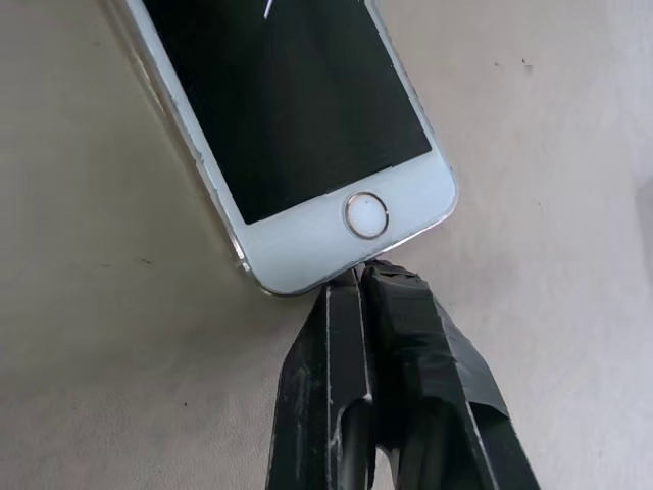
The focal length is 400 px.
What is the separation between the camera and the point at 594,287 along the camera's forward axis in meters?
0.144

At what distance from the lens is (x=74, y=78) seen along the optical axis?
0.082m

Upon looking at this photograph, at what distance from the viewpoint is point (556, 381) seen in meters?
0.133

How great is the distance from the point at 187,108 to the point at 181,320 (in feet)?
0.146

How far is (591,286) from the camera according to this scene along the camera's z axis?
143 mm

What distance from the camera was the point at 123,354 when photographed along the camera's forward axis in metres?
0.082

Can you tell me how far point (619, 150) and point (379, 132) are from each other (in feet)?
0.371

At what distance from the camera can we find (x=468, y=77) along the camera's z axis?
0.420 feet

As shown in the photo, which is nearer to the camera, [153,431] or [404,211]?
[153,431]

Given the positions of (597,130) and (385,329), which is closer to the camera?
(385,329)

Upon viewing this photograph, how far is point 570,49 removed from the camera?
149 millimetres

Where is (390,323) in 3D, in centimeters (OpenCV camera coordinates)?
(1.2, 1.3, 6.8)

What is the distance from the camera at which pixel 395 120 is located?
0.105 m

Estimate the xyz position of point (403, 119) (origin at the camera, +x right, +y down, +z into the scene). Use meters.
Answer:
(0.022, -0.033, 0.106)

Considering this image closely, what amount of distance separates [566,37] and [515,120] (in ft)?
0.150

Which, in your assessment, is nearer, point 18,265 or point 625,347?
point 18,265

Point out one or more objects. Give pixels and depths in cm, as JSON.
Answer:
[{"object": "smartphone", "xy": [295, 112], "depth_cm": 9.4}]
